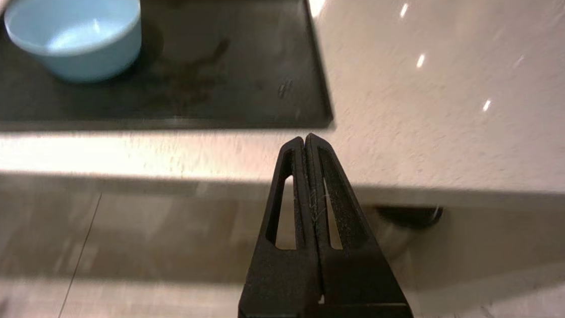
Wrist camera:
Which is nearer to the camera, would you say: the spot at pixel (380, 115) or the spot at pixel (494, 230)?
the spot at pixel (380, 115)
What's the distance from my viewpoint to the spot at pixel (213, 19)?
373 mm
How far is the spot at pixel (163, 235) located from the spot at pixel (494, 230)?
968 mm
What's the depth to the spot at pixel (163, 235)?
1102 mm
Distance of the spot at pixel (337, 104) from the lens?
323 mm
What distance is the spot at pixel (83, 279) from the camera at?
1007 mm
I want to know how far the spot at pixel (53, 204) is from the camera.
1127 mm
